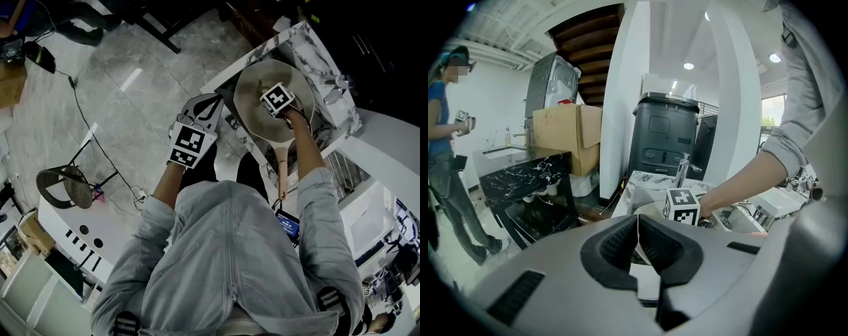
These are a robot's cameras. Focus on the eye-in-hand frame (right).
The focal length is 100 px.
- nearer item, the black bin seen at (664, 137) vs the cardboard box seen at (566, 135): The cardboard box.
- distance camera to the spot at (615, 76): 23.8 inches.
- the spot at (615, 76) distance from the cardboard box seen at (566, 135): 22.6 inches.
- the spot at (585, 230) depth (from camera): 2.6 inches.
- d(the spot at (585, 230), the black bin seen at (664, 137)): 31.8 inches.
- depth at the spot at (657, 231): 3.0 inches.
